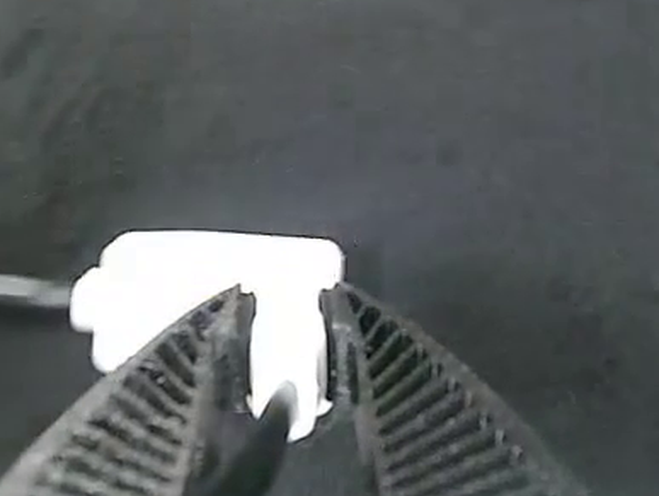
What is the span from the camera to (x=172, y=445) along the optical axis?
94 millimetres

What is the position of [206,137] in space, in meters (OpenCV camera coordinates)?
(-0.029, -0.026, 0.184)

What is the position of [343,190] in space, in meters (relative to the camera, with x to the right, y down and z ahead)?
(0.003, -0.014, 0.182)

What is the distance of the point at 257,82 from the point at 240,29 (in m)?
0.014

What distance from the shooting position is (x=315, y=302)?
134 millimetres

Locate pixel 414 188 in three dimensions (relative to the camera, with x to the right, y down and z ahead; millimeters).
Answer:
(20, -14, 181)

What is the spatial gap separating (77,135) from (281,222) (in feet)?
0.176

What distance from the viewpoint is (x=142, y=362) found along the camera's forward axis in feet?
0.353

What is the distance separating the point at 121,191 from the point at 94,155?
0.036ft

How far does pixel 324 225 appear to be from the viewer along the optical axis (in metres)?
0.181

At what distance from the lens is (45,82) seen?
0.187 m

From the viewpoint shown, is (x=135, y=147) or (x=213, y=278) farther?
(x=135, y=147)

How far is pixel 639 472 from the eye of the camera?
17.3 centimetres

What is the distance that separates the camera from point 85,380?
0.181 meters

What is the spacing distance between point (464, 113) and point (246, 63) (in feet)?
0.176

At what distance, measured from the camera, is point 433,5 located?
184mm

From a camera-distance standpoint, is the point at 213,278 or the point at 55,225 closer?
the point at 213,278

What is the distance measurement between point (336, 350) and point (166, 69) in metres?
0.096

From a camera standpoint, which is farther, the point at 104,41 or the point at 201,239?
the point at 104,41

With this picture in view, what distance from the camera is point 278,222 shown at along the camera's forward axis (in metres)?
0.182
